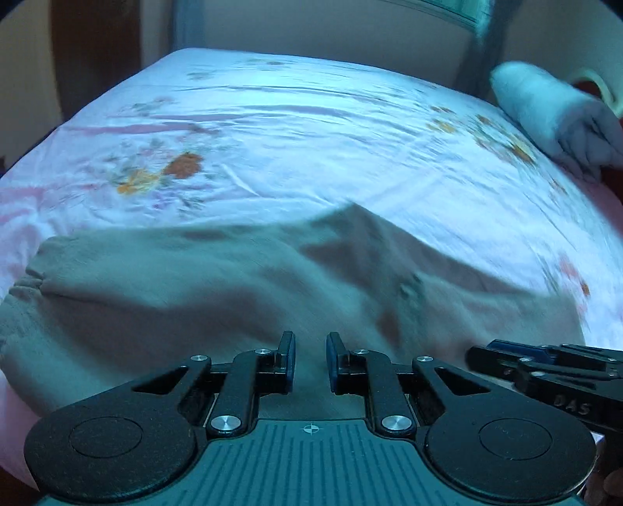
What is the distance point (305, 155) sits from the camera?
0.406 m

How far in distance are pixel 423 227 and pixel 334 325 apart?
0.638 feet

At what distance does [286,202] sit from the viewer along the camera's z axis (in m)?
0.330

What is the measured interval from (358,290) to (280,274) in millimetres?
67

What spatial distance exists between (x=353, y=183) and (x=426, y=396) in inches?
13.01

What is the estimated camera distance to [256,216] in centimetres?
31.0

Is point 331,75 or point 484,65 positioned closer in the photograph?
point 331,75

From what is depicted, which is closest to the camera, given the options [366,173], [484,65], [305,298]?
[305,298]

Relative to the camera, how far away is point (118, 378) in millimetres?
159

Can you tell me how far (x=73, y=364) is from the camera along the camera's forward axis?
0.499 feet

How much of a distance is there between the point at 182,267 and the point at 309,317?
10.6cm

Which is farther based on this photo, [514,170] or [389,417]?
[514,170]

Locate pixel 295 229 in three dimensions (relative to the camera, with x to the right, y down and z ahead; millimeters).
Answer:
(-15, -39, 273)

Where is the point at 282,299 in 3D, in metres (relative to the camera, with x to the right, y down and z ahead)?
(-0.021, 0.021, 0.212)

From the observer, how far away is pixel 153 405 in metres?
0.061

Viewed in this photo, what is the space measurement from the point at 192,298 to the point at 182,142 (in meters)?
0.335

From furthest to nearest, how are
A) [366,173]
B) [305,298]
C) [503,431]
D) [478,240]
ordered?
1. [366,173]
2. [478,240]
3. [305,298]
4. [503,431]

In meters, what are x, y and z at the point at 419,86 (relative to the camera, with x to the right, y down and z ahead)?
(0.408, -0.691, 0.885)

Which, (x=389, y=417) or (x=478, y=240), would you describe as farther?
(x=478, y=240)

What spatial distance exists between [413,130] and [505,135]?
0.492m

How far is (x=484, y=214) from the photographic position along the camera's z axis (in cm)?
38.8

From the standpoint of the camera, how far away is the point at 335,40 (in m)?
1.232

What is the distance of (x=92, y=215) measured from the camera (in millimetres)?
286
